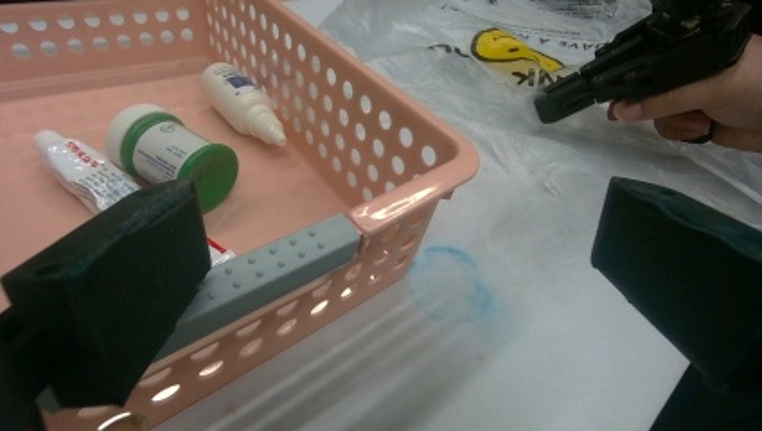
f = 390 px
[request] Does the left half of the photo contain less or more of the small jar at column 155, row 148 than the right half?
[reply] More.
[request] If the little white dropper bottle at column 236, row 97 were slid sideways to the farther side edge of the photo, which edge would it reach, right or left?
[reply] Right.
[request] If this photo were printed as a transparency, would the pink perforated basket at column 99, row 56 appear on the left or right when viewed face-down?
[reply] Right.
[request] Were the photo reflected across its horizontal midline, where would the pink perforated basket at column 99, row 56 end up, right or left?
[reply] Left.
